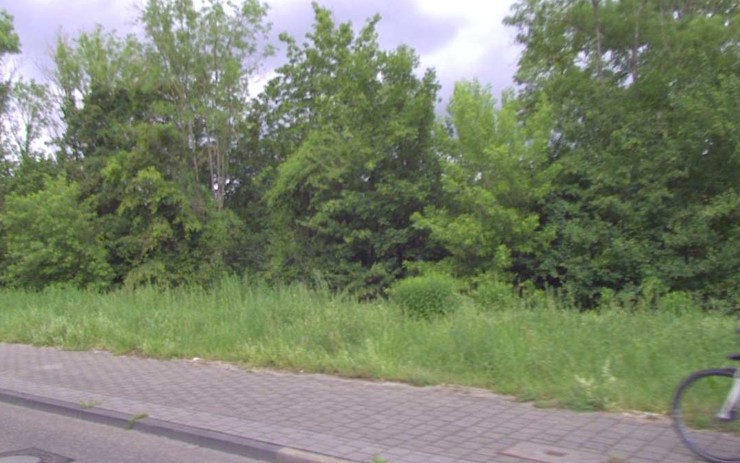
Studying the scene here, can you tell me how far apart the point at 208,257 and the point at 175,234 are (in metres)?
1.99

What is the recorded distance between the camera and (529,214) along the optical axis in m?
23.3

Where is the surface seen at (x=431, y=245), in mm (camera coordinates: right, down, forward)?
(2089, 473, 24308)

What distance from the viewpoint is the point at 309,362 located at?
9472mm

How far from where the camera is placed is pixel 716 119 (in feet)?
66.6

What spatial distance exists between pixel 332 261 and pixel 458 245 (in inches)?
242

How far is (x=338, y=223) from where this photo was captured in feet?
85.9

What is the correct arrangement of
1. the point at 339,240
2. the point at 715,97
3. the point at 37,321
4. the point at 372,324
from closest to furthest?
the point at 372,324
the point at 37,321
the point at 715,97
the point at 339,240

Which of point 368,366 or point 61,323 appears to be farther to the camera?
point 61,323

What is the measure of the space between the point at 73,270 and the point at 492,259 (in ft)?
69.8

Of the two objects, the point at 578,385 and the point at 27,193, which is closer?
the point at 578,385

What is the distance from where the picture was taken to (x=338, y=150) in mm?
26975

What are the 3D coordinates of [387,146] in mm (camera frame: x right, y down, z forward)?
(559, -2835, 24134)

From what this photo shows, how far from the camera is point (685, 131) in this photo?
21.8 metres

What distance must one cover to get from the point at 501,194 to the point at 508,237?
1452 mm

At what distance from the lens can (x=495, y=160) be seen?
2318 cm

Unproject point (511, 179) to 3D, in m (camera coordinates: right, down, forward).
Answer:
(4.64, -1.66, 23.73)

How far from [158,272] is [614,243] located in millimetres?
20765

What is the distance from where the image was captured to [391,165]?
25869 millimetres

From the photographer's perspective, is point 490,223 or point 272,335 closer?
point 272,335

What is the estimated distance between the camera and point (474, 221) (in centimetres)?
2208

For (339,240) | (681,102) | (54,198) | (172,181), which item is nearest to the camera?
(681,102)

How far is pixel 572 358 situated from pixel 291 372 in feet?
11.7
